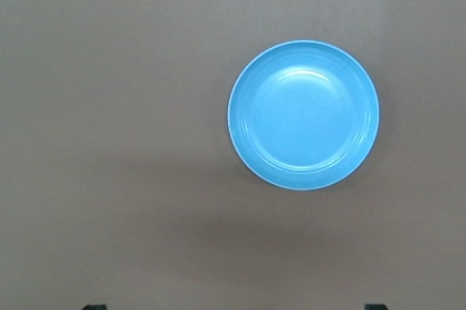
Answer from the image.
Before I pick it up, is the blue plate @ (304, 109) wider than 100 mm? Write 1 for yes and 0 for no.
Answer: 1
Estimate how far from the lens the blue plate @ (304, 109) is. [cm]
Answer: 58
